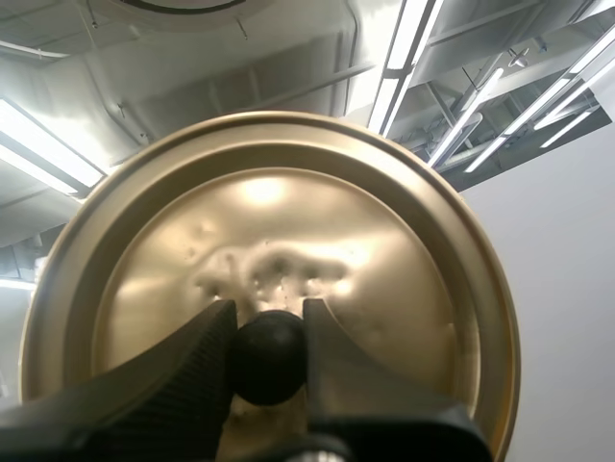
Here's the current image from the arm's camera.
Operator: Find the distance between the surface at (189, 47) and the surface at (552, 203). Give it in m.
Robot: Looks like 1.79 m.
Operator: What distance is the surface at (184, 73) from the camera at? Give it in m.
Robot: 1.84 m or so.
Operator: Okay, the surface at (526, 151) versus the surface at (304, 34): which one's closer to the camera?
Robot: The surface at (304, 34), it seems.
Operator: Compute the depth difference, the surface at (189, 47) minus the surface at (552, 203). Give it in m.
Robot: The surface at (189, 47) is 1.24 m farther back.
